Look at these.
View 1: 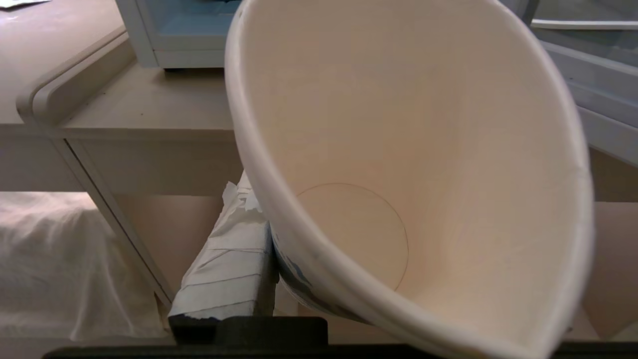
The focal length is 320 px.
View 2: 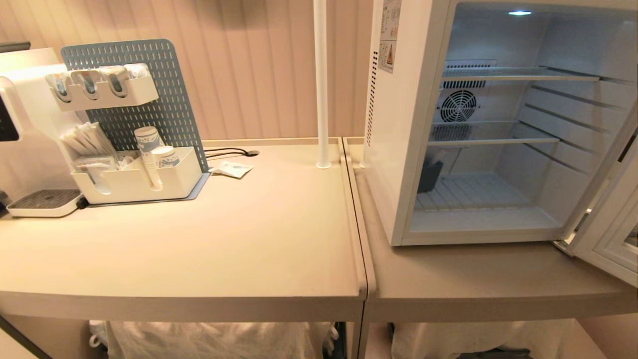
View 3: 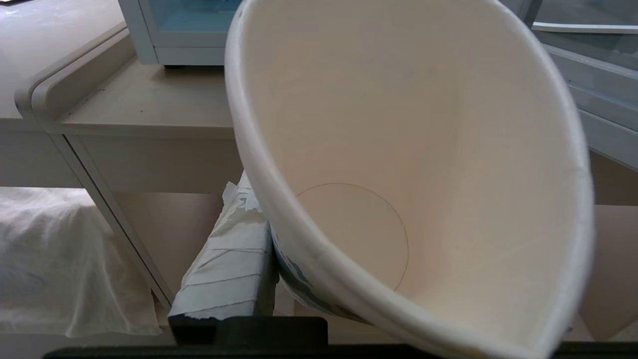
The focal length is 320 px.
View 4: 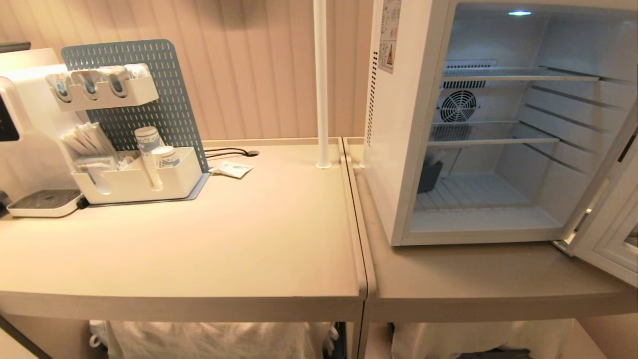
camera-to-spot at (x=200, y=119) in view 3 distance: 323 millimeters
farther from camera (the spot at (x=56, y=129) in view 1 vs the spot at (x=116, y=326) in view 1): The spot at (x=116, y=326) in view 1
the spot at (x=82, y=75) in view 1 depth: 356 millimeters
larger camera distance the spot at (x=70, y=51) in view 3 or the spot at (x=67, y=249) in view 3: The spot at (x=67, y=249) in view 3
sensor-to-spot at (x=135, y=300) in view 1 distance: 653 millimeters
